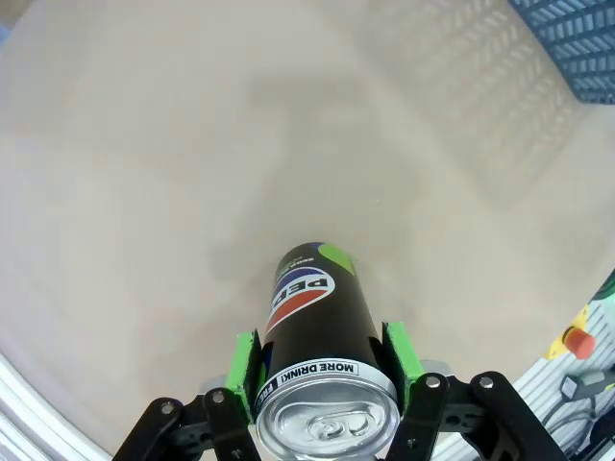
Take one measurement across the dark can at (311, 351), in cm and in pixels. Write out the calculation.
True span ≈ 4.6 cm
Opposite edges: (264, 356), (380, 345)
Span in pixels = √((380 - 264)² + (356 - 345)²) = 117 px
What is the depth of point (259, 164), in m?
0.233
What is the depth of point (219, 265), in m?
0.249
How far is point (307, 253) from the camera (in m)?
0.219
